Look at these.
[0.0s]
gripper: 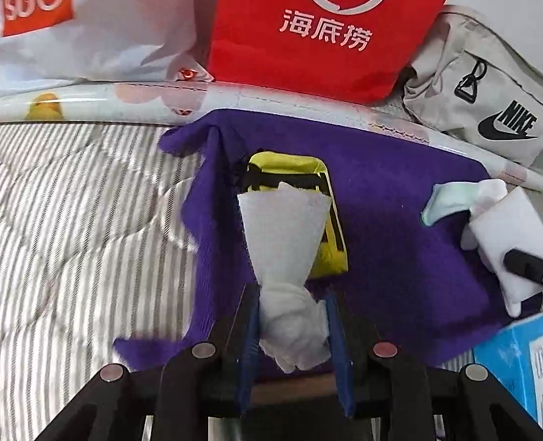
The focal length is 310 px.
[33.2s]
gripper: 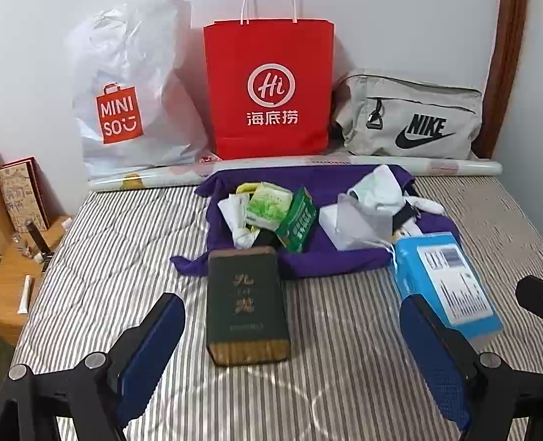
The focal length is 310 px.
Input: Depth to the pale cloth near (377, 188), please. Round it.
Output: 46cm
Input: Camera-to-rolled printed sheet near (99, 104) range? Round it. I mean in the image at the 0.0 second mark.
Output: 23cm
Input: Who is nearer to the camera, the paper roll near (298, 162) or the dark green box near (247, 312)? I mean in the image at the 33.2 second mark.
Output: the dark green box
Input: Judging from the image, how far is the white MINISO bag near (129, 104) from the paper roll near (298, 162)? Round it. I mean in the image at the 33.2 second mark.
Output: 32cm
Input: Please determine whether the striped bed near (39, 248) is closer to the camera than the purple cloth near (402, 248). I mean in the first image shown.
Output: yep
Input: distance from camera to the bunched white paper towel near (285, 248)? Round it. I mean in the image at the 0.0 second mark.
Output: 12cm
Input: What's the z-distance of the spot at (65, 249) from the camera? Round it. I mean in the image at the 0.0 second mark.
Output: 19cm
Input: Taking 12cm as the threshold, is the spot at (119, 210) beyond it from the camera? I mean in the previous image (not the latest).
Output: yep
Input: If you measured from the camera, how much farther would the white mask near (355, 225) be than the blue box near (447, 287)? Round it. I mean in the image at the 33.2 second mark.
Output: 11cm
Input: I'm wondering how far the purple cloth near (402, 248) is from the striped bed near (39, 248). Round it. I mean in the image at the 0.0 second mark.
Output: 31cm
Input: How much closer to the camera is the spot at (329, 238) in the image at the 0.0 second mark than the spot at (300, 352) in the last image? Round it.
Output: 9cm
